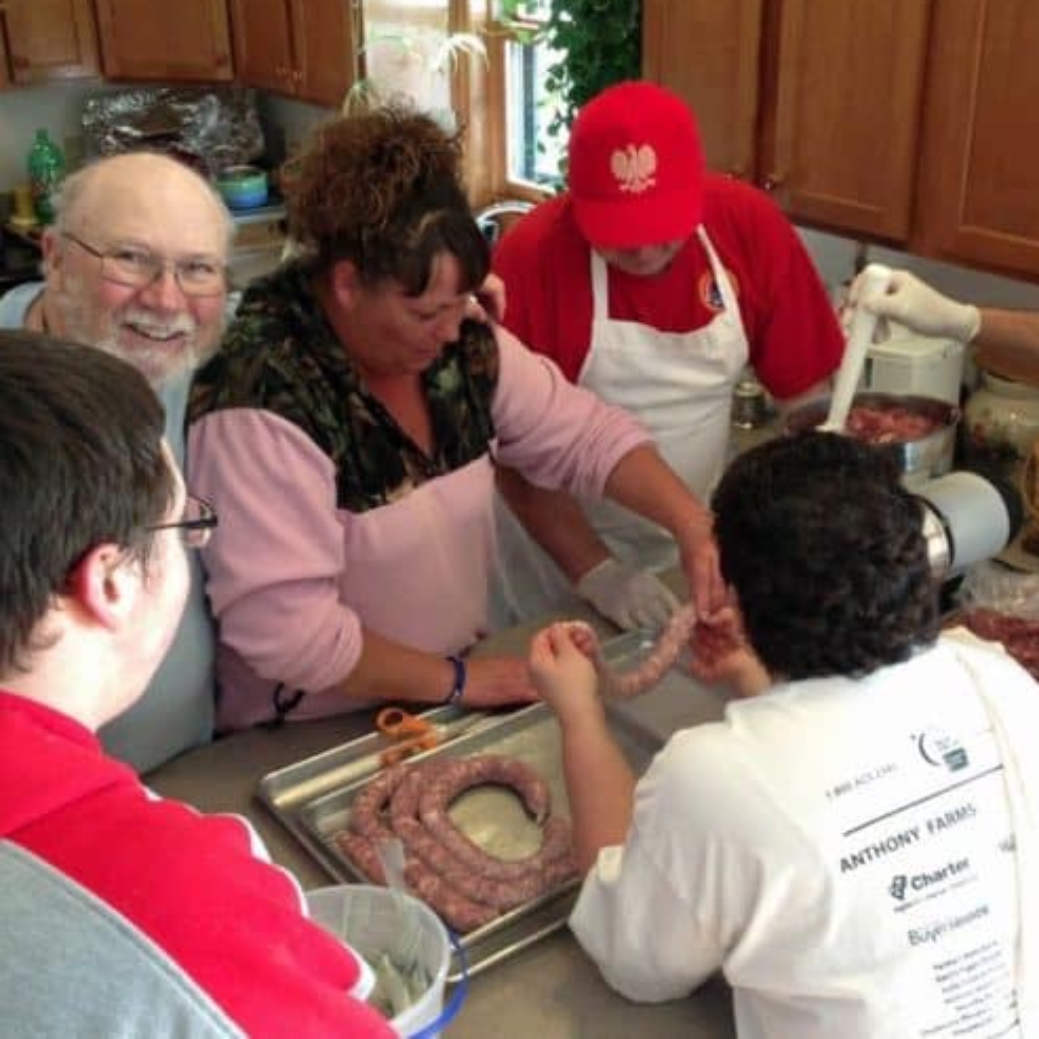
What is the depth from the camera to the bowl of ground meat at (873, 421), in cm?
210.9
